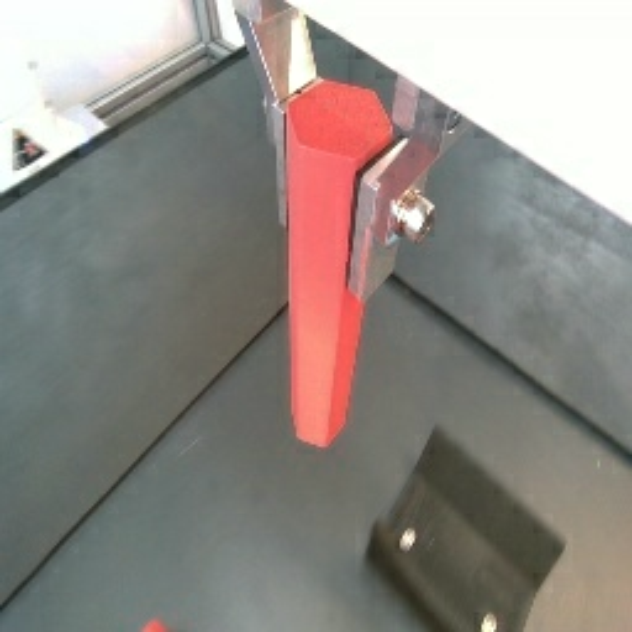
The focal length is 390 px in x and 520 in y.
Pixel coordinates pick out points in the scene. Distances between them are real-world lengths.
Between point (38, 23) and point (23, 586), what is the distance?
29.45 inches

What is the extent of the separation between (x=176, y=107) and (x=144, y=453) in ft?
0.886

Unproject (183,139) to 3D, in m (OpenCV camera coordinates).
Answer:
(-0.132, -0.142, 0.407)

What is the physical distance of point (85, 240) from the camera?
0.361 metres

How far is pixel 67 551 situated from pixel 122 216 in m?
0.240

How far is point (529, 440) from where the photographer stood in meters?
0.386

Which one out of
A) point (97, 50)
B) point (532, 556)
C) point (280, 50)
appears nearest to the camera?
point (280, 50)

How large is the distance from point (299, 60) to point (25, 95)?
0.480 m

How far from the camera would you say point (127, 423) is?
0.380 m

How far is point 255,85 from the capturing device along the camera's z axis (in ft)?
1.481

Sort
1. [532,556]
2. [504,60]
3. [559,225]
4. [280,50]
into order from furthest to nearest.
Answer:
[559,225]
[532,556]
[280,50]
[504,60]

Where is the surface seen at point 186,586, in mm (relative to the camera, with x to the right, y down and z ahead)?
(-106, 175, 334)

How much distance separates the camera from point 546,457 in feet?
1.237

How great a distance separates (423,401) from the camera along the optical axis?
16.20 inches

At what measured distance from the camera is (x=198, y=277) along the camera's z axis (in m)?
0.416

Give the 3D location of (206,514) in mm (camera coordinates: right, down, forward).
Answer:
(-96, 139, 363)

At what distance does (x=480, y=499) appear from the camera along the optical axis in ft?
1.106

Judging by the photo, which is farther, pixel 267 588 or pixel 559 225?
pixel 559 225

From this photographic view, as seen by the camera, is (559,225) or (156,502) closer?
(156,502)

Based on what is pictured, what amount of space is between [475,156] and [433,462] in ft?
0.868

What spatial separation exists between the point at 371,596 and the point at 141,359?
27.2cm

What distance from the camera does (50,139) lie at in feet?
1.567

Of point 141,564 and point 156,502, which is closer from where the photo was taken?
point 141,564
